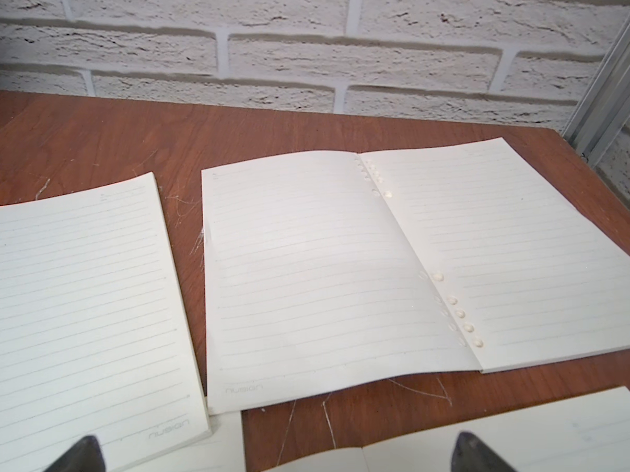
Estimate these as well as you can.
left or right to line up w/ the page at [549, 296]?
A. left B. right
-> B
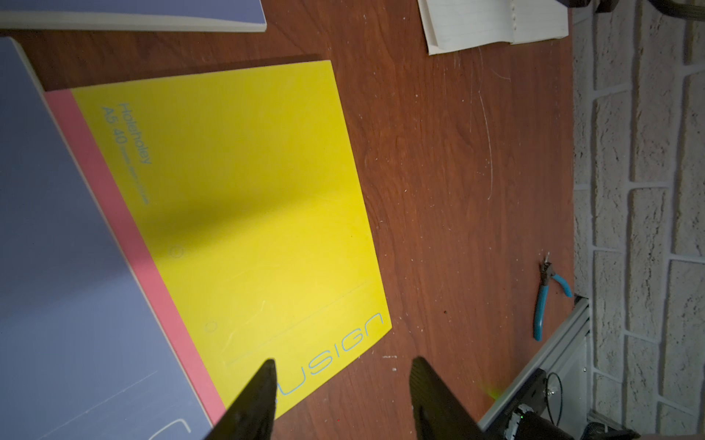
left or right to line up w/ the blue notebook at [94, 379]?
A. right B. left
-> B
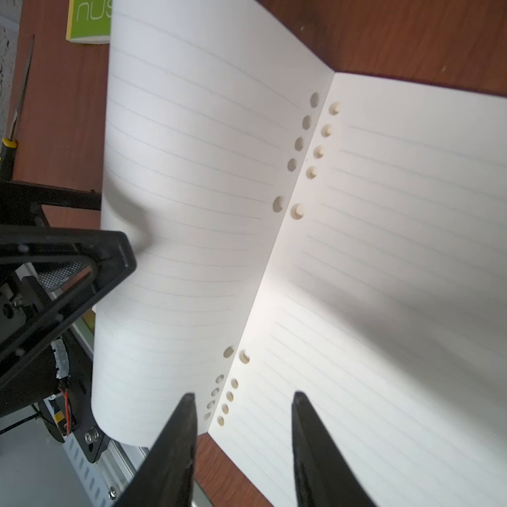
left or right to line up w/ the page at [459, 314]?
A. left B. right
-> B
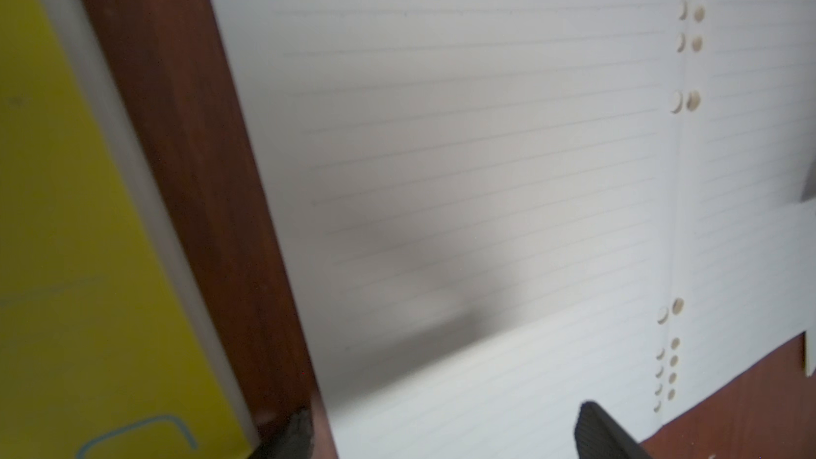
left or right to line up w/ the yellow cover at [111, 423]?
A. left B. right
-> A
